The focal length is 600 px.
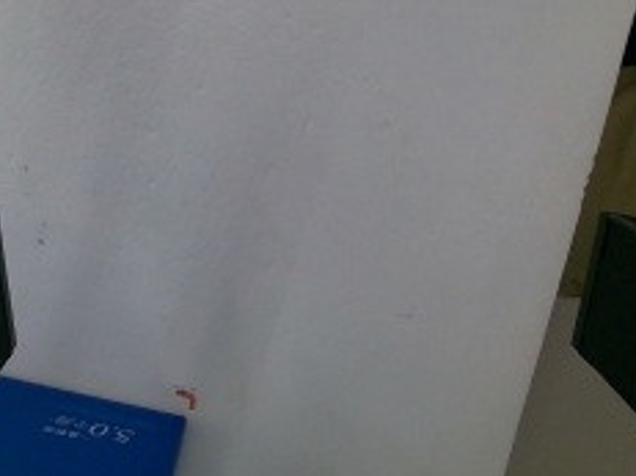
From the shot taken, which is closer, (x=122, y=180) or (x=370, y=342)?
(x=122, y=180)

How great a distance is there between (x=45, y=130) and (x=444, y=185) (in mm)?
169

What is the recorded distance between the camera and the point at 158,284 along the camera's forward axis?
251 mm

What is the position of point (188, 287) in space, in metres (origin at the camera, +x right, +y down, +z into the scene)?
(-0.056, 0.021, 0.253)

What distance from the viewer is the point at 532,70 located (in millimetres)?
256

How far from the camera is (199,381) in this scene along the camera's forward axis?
259mm

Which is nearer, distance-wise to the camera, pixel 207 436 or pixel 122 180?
pixel 122 180

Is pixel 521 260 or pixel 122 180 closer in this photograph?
pixel 122 180

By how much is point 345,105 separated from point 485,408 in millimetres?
145

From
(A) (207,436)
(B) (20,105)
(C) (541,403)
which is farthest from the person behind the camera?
(C) (541,403)

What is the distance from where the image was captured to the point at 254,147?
0.812ft

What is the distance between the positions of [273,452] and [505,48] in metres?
0.20

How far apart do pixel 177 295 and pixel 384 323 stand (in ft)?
0.29

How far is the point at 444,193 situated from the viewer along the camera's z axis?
0.26 meters

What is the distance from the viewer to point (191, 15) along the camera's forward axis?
0.24 metres

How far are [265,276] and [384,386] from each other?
7.1 cm

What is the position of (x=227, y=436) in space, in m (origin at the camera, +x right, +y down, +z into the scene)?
(-0.041, 0.088, 0.264)

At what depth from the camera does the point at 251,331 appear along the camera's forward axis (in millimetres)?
259

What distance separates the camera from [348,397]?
0.27 metres

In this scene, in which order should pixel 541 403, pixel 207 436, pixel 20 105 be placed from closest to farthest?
pixel 20 105 → pixel 207 436 → pixel 541 403

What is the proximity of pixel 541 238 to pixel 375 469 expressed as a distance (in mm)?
124

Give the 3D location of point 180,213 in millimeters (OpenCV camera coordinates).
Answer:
(-59, -10, 248)

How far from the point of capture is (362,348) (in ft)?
0.87
